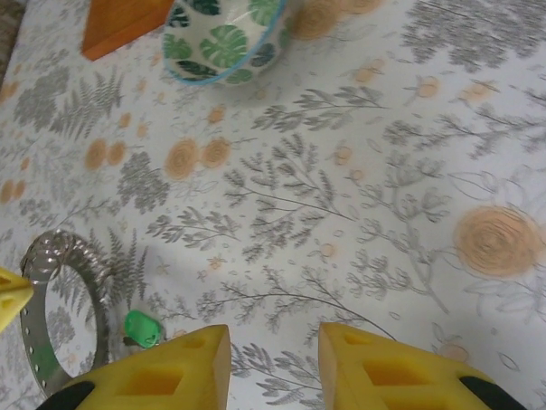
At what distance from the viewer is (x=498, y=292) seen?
18.5 cm

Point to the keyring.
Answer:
(67, 244)

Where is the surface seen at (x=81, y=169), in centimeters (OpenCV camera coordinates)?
(-23.1, -4.3, 42.2)

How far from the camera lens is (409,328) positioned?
203mm

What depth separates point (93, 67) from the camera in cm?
46.9

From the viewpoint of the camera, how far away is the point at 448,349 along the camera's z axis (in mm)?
190

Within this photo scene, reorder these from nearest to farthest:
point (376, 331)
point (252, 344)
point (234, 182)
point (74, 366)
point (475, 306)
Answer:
point (475, 306) → point (376, 331) → point (252, 344) → point (234, 182) → point (74, 366)

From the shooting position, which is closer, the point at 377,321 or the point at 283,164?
the point at 377,321

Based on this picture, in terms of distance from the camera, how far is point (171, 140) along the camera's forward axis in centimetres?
34.9

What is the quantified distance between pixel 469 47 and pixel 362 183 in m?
0.108

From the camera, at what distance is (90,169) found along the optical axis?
0.413m

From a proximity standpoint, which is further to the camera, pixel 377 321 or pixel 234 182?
pixel 234 182

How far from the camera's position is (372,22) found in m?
0.264

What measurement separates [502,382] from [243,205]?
197 mm

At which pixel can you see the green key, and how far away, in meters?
[141, 328], 0.304 meters

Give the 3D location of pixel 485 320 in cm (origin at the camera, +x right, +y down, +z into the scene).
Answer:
(11.3, 6.1, 18.5)

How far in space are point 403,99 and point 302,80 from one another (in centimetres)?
8.5

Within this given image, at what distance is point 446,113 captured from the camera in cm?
22.1

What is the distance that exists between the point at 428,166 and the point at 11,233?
1.740 ft
